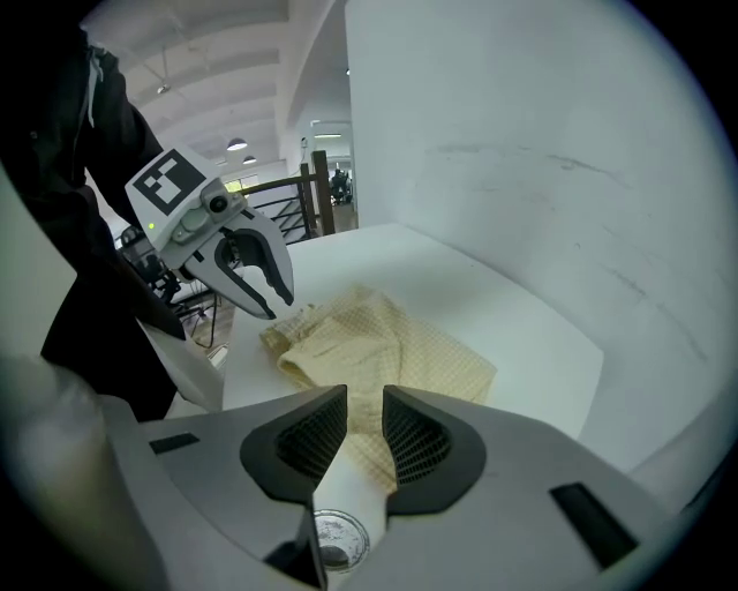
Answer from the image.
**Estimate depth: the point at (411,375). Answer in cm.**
18.7 centimeters

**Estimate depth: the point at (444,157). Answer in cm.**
39.3 centimeters

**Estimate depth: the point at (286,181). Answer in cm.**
167.1 centimeters

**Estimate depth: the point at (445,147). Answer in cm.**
37.2 centimeters

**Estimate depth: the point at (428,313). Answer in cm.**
28.6 centimeters

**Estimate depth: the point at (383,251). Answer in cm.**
48.4 centimeters

